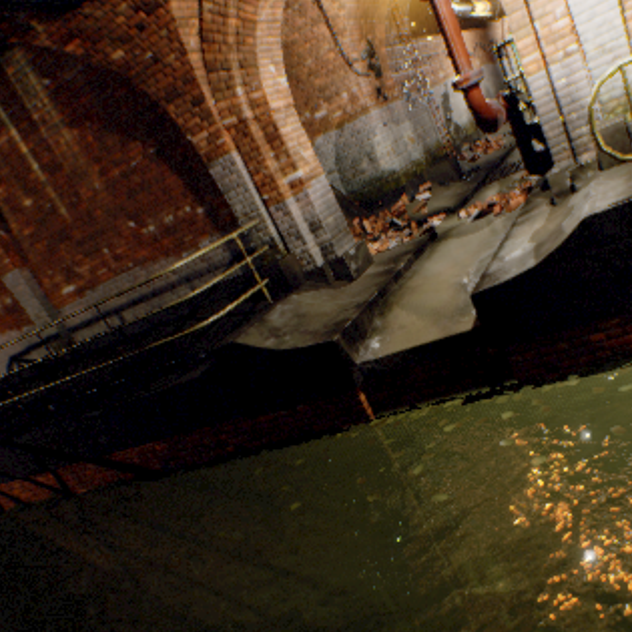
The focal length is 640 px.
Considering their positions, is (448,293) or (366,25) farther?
(366,25)

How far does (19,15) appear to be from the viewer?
334 inches

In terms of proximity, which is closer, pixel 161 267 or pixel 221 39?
pixel 221 39

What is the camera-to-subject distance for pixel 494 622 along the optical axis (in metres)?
7.78

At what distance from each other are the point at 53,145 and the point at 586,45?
25.7 ft

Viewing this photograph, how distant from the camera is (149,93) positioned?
30.6ft

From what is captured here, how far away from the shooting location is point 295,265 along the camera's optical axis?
31.3 feet

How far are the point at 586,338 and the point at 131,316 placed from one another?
26.3 feet

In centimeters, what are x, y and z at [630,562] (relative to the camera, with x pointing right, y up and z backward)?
(369, -289, -681)

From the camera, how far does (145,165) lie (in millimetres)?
10269

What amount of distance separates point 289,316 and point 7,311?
6.92 m

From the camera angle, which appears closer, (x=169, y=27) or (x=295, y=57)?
(x=169, y=27)

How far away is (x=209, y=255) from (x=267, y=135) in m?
2.14

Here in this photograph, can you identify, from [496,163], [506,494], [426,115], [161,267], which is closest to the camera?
[506,494]

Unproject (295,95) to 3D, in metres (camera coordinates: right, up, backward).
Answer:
(-0.30, 4.43, -14.22)

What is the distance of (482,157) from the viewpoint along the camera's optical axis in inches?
685

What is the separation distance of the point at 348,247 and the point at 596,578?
18.8 feet

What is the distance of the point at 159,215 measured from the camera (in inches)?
414

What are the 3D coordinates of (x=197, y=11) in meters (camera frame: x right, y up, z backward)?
(-1.39, 3.70, -8.87)

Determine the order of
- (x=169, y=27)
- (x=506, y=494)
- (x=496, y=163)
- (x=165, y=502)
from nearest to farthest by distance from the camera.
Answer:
(x=506, y=494)
(x=169, y=27)
(x=165, y=502)
(x=496, y=163)

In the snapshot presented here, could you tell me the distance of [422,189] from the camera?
1382 cm

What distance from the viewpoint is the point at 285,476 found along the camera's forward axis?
27.9ft

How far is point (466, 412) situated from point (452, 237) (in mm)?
3821
